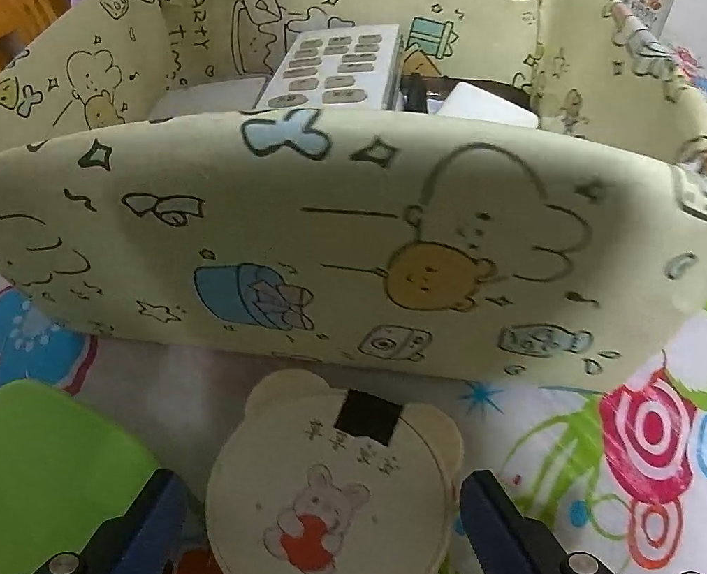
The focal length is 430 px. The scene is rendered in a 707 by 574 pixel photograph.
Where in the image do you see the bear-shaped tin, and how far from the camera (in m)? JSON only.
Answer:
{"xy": [333, 514], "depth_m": 0.109}

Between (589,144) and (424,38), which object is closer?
(589,144)

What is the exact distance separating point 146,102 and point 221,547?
0.18 metres

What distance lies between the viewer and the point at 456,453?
117mm

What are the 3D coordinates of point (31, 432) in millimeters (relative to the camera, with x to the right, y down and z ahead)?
(-105, 43, 105)

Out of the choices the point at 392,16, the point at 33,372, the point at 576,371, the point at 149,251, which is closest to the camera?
the point at 149,251

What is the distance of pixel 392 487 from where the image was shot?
113mm

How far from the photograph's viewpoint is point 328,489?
0.11 meters

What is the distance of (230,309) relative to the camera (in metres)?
0.10

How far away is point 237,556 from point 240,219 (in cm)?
9.4

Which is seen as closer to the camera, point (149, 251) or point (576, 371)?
point (149, 251)

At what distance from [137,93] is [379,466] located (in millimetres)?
175

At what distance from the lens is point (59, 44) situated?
0.11m

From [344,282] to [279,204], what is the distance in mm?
24

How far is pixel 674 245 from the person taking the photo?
0.192 ft

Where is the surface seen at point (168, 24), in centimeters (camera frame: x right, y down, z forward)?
(-8.4, -13.2, 16.7)

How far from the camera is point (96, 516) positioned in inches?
3.66

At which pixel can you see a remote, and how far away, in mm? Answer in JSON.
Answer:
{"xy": [333, 71], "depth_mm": 140}

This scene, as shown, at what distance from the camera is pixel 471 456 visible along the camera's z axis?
125 millimetres
